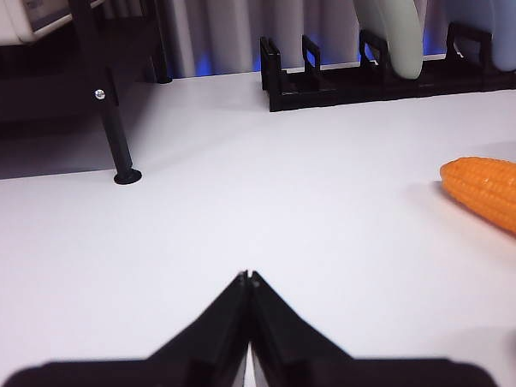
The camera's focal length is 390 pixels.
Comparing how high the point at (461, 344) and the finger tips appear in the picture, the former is lower.
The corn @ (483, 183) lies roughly 24.9 cm from the fingertips.
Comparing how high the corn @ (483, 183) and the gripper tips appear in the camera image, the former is higher.
